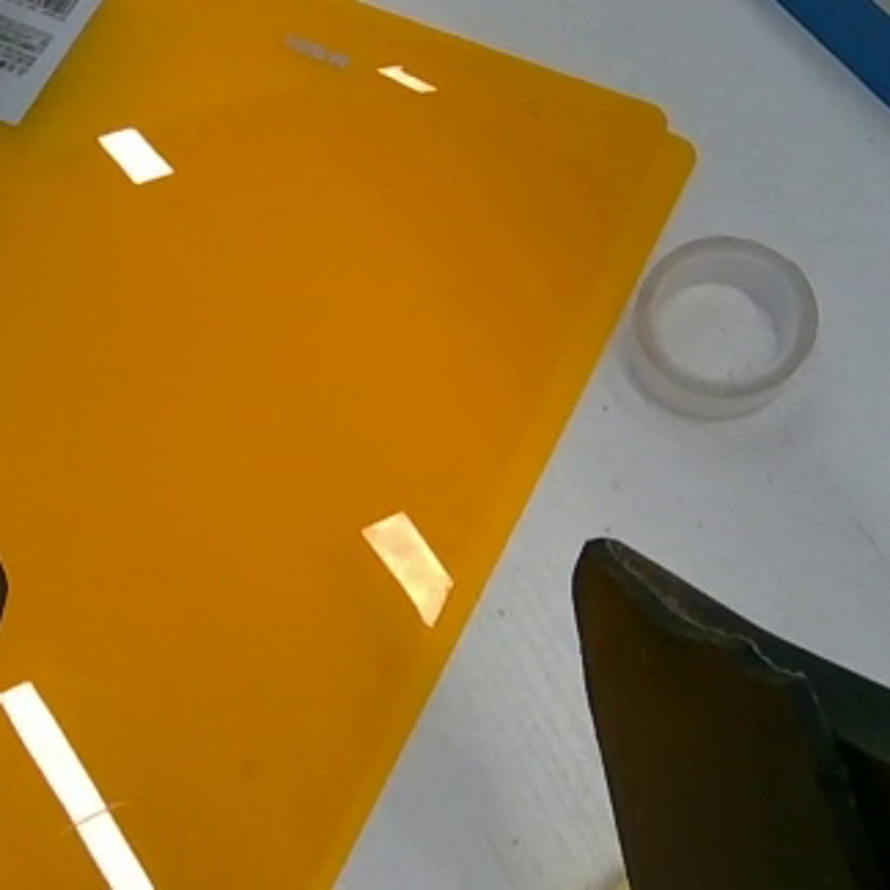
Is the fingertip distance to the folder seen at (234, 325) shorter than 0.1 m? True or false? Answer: False
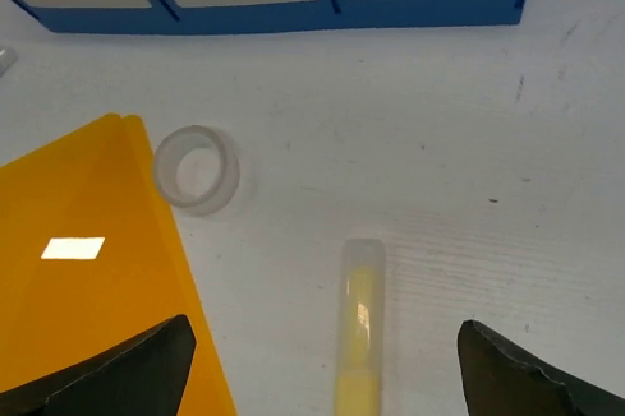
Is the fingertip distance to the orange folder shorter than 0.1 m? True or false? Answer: False
